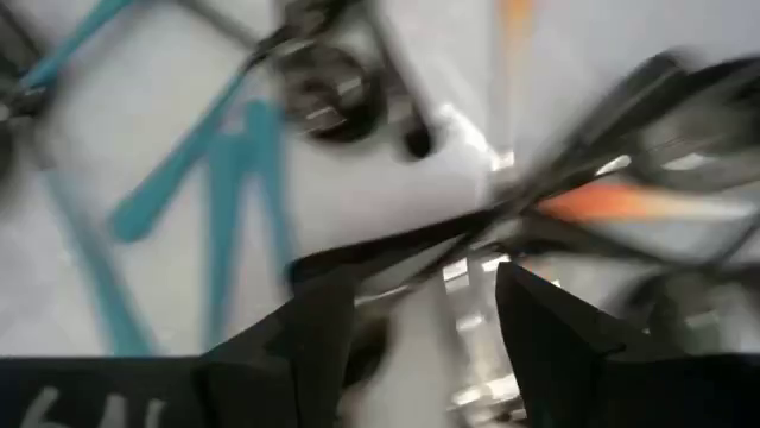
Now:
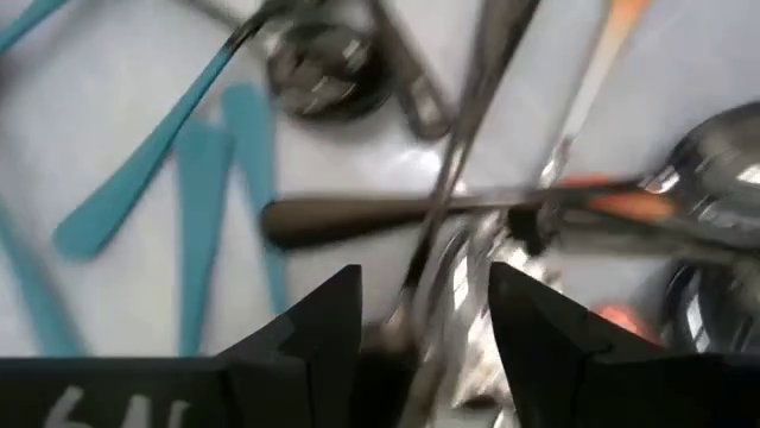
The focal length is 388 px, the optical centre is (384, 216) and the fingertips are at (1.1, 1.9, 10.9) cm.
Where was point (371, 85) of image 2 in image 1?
[370, 105]
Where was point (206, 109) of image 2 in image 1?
[231, 118]
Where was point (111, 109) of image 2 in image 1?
[148, 114]
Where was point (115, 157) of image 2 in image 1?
[153, 152]
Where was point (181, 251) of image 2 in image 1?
[209, 238]
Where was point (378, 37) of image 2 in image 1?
[378, 60]
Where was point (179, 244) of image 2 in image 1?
[208, 232]
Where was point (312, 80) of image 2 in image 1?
[321, 101]
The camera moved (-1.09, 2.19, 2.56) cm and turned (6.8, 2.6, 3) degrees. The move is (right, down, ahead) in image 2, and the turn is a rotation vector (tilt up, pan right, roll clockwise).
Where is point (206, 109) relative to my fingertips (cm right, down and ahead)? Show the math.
In image 1: (231, 118)
Lens distortion: small
Corrected for the turn = (231, 118) rotated by (-6.8, -2.6, -3) degrees = (210, 173)
Disparity in y = 173 - 109 = 64 px
Pixels from centre = 173 - 216 = -43 px
Depth = (focal length · move down - pixels from centre · move ahead) / disparity = (388 · 2.19 - (-43) · 2.56) / 64 = (849.72 - (-110.08)) / 64 = 959.8 / 64 = 15.0 cm
Right of the camera = (x - centre x) · depth / focal length = (206 - 384) · 15.0 / 388 = -6.9 cm
Down from the camera = (y - centre y) · depth / focal length = (109 - 216) · 15.0 / 388 = -4.1 cm
Offset = (right, down, depth) - fingertips = (-6.9, -4.1, 15.0) - (1.1, 1.9, 10.9) = (-8.0, -6.0, 4.1) cm
Between the fingers? no
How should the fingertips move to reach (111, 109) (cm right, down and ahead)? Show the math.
In image 1: (148, 114)
Lens distortion: small
Corrected for the turn = (148, 114) rotated by (-6.8, -2.6, -3) degrees = (125, 173)
Disparity in y = 173 - 109 = 64 px
Pixels from centre = 173 - 216 = -43 px
Depth = (focal length · move down - pixels from centre · move ahead) / disparity = (388 · 2.19 - (-43) · 2.56) / 64 = (849.72 - (-110.08)) / 64 = 959.8 / 64 = 15.0 cm
Right of the camera ≈ -10.7 cm
Down from the camera ≈ -4.2 cm
Offset = (right, down, depth) - fingertips = (-10.7, -4.2, 15.0) - (1.1, 1.9, 10.9) = (-11.8, -6.1, 4.1) cm
Between the fingers? no
